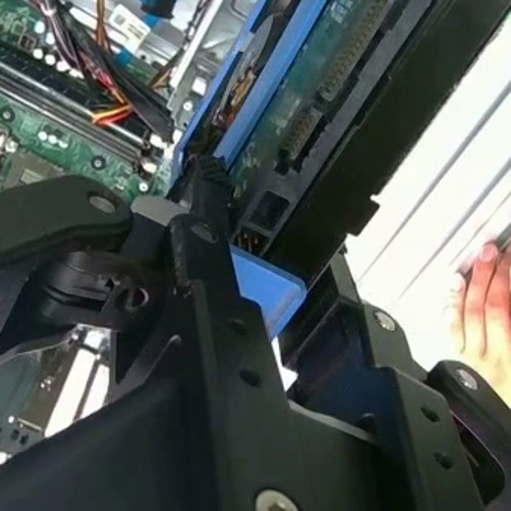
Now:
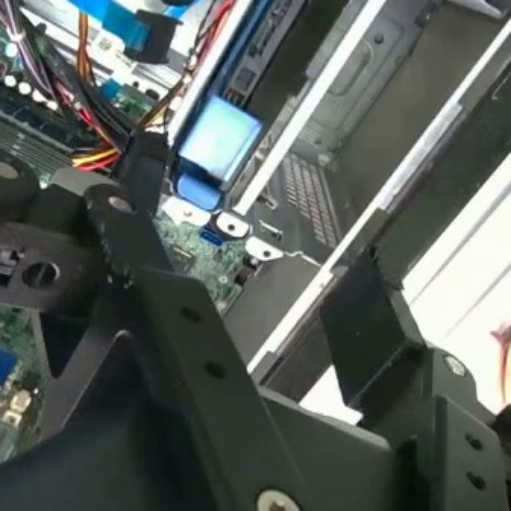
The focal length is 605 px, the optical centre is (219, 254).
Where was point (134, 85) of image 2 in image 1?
[141, 58]
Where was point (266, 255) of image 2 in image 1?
hidden
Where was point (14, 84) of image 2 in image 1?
[41, 56]
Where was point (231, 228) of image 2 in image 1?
hidden
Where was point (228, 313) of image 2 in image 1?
hidden
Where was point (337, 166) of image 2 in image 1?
hidden
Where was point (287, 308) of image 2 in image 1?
hidden
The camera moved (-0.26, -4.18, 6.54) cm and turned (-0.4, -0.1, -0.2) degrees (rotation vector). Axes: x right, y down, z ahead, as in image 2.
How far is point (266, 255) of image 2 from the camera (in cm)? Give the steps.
In image 1: hidden, so can't triangulate
Estimated depth ≈ 24.3 cm
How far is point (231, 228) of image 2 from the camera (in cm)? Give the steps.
In image 1: hidden, so can't triangulate
Estimated depth ≈ 24.0 cm
